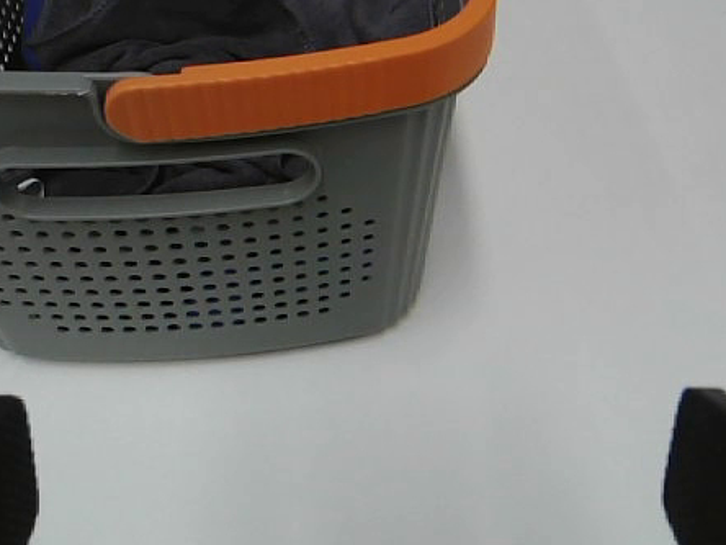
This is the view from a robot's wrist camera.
the grey perforated basket located at [193, 265] depth (from camera)	13.5 inches
sensor-to-dark charcoal-purple towel located at [216, 0] distance	16.2 inches
the grey perforated basket located at [193, 265] to the dark charcoal-purple towel located at [216, 0] dist	6.0 inches
depth to pixel [290, 174]	12.6 inches
range delta pixel [314, 396] minus pixel [82, 156]	4.8 inches
camera range to pixel [352, 387]	16.0 inches
